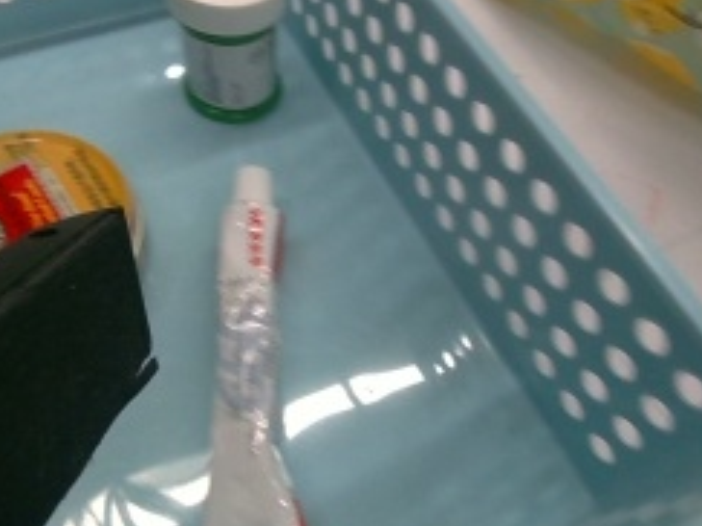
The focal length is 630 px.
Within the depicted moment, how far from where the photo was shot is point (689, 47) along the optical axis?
250mm

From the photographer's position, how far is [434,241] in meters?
0.224

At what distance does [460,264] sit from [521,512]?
0.270ft

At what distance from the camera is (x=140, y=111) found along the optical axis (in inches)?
10.11

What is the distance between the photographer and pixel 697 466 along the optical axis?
0.136 m

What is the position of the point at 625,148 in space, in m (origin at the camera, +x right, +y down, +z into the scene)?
(0.120, -0.050, 0.266)

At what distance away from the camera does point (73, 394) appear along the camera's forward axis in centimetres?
7.2

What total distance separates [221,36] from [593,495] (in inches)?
7.55

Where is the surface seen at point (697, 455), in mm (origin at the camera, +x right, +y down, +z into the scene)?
(80, 44, 136)

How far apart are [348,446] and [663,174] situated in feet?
0.584

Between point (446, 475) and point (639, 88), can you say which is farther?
point (639, 88)

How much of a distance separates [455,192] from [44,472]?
154mm

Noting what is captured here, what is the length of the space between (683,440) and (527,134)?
84 mm

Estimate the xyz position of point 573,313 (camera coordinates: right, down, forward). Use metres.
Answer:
(0.060, 0.014, 0.164)

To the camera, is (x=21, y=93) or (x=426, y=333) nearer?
(x=426, y=333)

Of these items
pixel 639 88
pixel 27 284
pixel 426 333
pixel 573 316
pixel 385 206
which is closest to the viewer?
pixel 27 284

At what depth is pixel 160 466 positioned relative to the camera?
18.9cm

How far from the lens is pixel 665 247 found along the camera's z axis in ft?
0.786

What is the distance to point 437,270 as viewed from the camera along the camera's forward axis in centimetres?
22.5

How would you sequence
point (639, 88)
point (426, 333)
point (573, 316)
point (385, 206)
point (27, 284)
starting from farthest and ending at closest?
point (639, 88) > point (385, 206) > point (426, 333) > point (573, 316) > point (27, 284)

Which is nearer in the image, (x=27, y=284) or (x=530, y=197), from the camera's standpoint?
(x=27, y=284)

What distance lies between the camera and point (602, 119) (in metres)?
0.273

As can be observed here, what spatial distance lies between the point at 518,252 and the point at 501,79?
0.049 m
